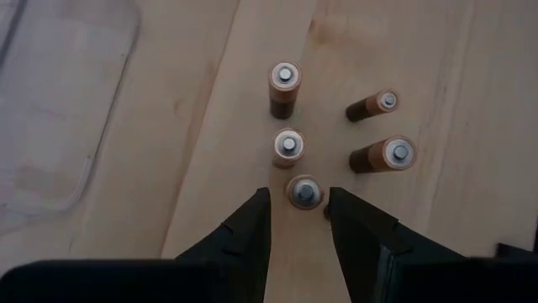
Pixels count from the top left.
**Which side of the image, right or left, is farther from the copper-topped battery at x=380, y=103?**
left

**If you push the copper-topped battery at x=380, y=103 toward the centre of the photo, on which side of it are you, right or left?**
right

